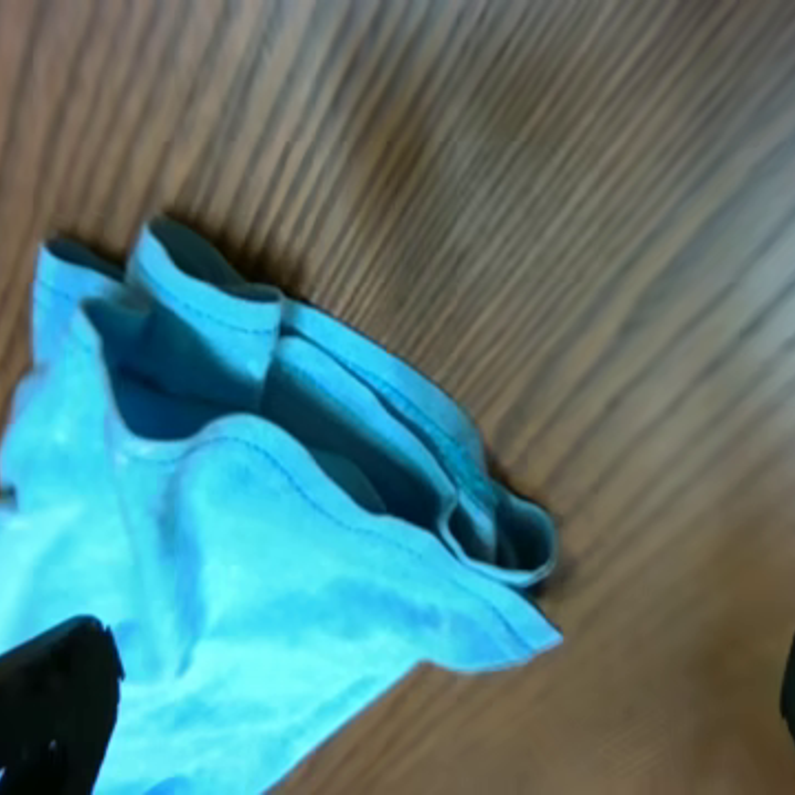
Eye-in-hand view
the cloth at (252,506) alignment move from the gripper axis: 5 cm left and 3 cm down
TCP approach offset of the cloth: 9 cm
